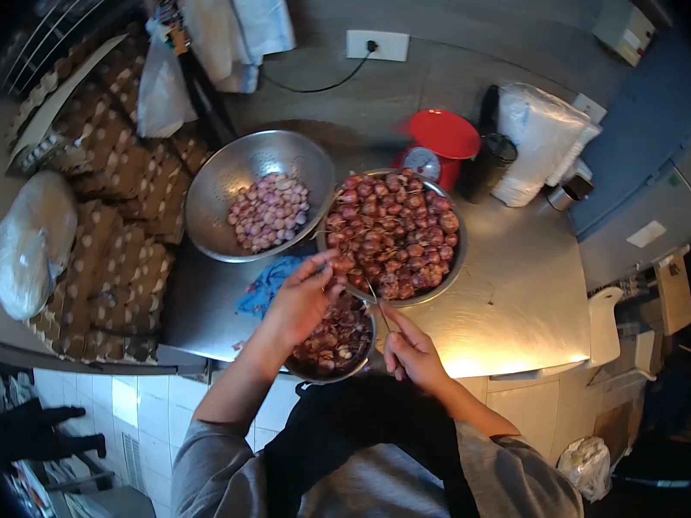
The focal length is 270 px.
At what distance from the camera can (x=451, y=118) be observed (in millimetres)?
514

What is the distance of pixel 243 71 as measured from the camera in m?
0.437

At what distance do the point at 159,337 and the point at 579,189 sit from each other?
1204 millimetres

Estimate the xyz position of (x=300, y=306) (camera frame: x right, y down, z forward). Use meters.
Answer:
(-0.055, 0.059, 0.324)

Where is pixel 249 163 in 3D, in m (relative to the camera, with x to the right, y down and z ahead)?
(-0.240, -0.241, 0.603)

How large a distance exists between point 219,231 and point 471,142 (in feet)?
2.044

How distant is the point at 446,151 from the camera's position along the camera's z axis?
530 millimetres

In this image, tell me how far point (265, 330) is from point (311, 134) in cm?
56.3

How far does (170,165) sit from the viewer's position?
51.7cm

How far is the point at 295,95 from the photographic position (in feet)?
1.784

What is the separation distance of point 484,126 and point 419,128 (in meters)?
0.211

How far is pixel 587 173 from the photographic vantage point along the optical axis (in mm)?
478

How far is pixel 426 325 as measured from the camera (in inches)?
21.93

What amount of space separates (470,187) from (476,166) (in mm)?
65

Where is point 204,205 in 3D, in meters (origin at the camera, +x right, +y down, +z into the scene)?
(-0.329, -0.127, 0.549)

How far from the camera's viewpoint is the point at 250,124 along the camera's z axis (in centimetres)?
62.6

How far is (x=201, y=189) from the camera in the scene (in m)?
0.539
